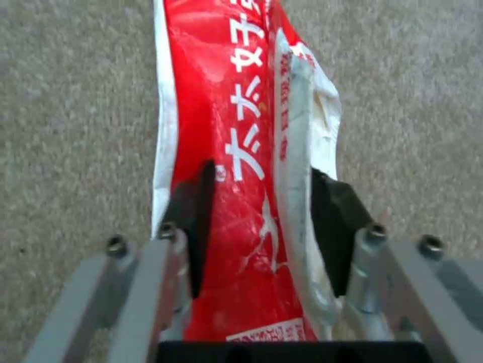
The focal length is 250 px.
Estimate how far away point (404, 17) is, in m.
0.185
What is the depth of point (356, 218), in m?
0.090
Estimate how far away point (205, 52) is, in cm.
13.0
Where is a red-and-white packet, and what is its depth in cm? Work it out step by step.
Location: (249, 101)
Opposite edges: (155, 169), (335, 171)
Size in the image = sqrt((335 - 155)**2 + (171 - 169)**2) = 180 px
Real size ~ 10.3 cm
Depth = focal length * real size / size in the image = 250 * 10.3 / 180 = 14.3 cm
